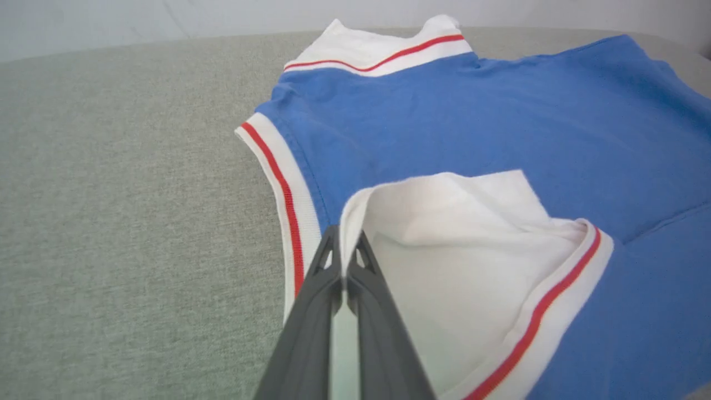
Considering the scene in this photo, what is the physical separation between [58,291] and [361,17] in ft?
1.57

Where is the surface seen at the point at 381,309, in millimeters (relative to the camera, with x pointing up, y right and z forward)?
(-28, 7, 66)

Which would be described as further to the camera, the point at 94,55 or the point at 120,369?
the point at 94,55

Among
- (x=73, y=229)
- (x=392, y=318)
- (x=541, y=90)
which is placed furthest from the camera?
(x=541, y=90)

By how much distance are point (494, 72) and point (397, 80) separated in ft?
0.28

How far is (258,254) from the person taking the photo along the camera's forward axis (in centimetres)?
13.4

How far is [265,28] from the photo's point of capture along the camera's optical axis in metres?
0.42

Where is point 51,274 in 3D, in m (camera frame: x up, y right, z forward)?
(-0.039, -0.145, 0.125)

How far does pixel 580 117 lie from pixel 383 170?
6.47 inches

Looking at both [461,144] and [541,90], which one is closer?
[461,144]

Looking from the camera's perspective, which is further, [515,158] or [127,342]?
[515,158]

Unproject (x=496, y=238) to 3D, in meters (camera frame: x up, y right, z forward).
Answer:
(-0.023, 0.071, 0.135)

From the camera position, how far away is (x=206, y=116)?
0.19 m

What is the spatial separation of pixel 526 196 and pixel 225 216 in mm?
168

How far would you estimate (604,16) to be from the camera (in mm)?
517

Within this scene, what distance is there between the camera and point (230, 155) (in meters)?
0.17

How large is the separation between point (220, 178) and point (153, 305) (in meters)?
0.07

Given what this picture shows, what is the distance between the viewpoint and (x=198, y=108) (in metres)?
0.20

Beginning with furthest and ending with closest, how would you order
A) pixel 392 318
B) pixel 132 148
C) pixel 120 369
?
1. pixel 132 148
2. pixel 120 369
3. pixel 392 318

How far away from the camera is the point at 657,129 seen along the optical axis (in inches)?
7.79

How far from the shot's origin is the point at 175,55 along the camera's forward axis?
24.5 cm

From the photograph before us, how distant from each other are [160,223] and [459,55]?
0.823 ft

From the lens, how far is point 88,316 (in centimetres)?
11.5
